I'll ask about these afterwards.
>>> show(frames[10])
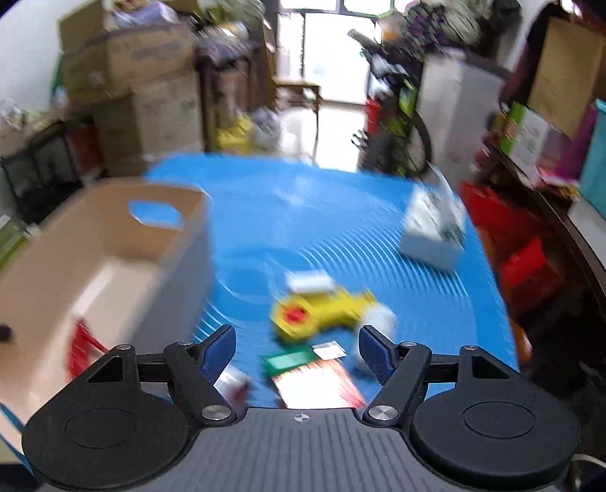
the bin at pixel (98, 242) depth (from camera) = 12.4 inches
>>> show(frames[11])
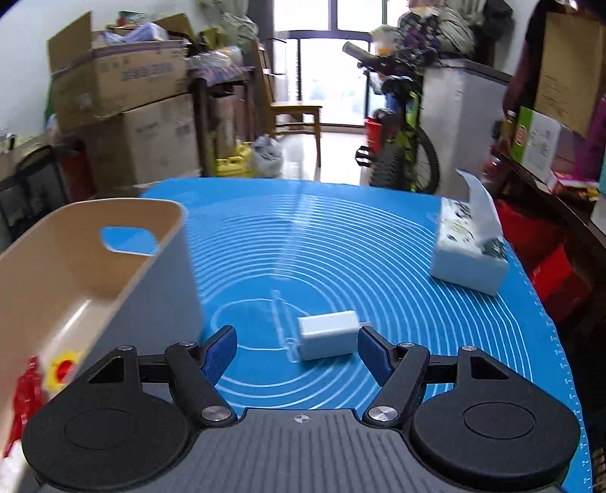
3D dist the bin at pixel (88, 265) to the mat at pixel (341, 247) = 12.4 inches
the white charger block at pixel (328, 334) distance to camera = 8.3 inches
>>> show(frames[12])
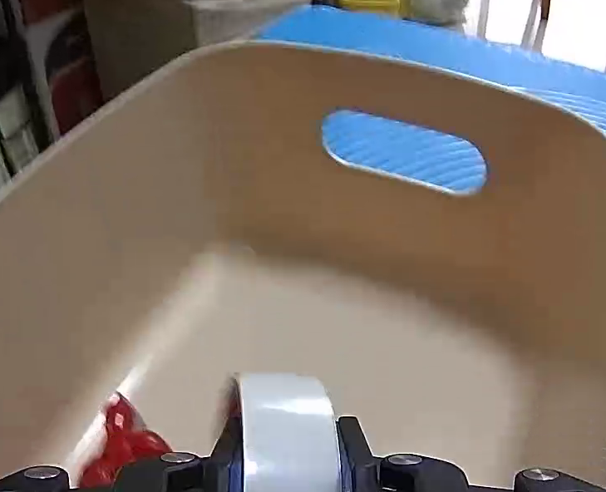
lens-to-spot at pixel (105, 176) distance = 9.7 inches
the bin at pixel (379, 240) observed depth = 12.4 inches
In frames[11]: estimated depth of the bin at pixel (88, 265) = 10.1 inches
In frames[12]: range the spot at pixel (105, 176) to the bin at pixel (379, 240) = 5.6 inches
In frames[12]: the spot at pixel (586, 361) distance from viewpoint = 7.7 inches
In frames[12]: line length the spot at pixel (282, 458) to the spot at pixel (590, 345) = 5.5 inches
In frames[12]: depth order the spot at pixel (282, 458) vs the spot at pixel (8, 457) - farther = the spot at pixel (8, 457)
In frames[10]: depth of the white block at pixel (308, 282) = 11.9 inches
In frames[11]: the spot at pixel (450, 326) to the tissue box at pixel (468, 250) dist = 3.3 inches
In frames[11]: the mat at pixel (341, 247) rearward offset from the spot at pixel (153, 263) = 8.3 inches
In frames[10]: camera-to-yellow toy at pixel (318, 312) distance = 11.3 inches
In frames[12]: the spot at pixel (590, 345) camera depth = 7.8 inches
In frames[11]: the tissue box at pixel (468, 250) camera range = 10.5 inches
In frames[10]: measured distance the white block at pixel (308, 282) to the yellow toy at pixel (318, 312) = 1.4 inches
